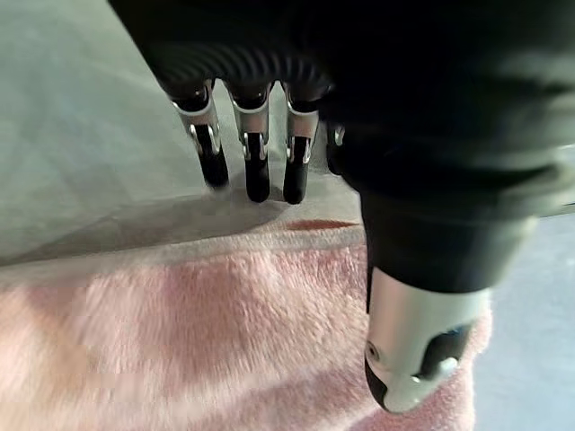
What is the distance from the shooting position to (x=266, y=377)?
120mm

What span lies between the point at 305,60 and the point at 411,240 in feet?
0.153

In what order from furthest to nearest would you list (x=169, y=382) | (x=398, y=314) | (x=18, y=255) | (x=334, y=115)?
(x=18, y=255) > (x=169, y=382) > (x=398, y=314) > (x=334, y=115)

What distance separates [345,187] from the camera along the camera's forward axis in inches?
6.66

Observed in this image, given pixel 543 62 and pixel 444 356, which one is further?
pixel 444 356

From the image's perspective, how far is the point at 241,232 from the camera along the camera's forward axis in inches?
6.32

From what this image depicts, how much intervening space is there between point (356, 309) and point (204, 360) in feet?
0.222

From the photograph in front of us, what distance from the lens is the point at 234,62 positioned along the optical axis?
6.6cm

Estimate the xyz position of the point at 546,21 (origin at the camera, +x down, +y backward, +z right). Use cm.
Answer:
(-2.8, -3.7, 3.4)

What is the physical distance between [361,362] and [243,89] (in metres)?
0.125

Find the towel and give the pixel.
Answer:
(181, 341)

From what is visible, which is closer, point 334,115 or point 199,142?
point 334,115

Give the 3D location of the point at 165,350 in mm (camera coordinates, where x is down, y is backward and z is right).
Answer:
(48, -115, -52)

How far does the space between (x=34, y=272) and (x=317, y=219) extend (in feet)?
0.440

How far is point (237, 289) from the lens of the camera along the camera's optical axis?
119mm

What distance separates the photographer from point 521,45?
0.038m

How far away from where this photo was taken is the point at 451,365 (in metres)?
0.089

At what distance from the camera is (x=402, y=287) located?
7.5cm
